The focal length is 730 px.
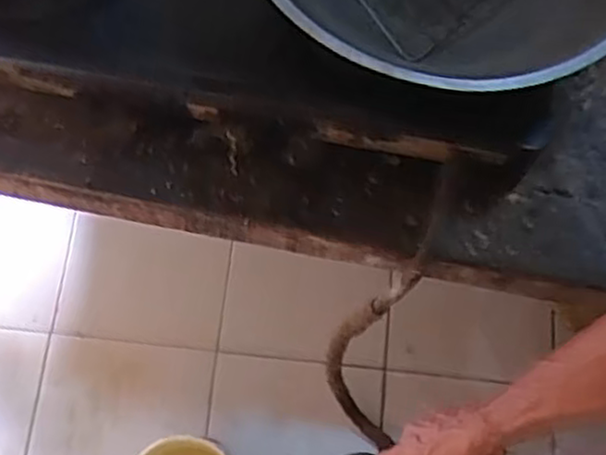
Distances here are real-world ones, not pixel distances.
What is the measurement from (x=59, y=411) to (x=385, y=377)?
569 mm

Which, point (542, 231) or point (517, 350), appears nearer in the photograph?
point (542, 231)

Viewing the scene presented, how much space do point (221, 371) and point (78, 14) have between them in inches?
27.42

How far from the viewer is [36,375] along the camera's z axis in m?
1.228

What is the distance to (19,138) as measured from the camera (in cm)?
78.5

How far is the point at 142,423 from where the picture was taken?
1216 millimetres

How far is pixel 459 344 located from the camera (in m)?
1.295

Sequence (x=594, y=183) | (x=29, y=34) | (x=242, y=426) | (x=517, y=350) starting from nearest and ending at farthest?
(x=29, y=34), (x=594, y=183), (x=242, y=426), (x=517, y=350)

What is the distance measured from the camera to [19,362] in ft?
4.083

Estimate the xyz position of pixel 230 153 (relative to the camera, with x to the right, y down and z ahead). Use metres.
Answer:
(-0.080, -0.080, 0.807)

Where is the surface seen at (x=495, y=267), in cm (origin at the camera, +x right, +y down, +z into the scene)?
(20.7, 4.4, 78.5)

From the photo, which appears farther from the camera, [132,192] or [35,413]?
[35,413]

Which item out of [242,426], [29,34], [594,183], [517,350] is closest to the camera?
[29,34]

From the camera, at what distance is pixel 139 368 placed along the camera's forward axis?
4.104ft

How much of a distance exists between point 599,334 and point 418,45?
34.1 centimetres

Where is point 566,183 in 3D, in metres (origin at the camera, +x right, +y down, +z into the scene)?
(0.293, -0.047, 0.824)

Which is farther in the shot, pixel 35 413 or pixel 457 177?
pixel 35 413

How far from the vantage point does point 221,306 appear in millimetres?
1216

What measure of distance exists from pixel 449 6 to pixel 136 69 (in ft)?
1.071

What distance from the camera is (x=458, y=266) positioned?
78.6 centimetres

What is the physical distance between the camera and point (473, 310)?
127.3cm

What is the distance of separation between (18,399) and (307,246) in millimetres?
690

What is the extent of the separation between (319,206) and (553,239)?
0.846ft
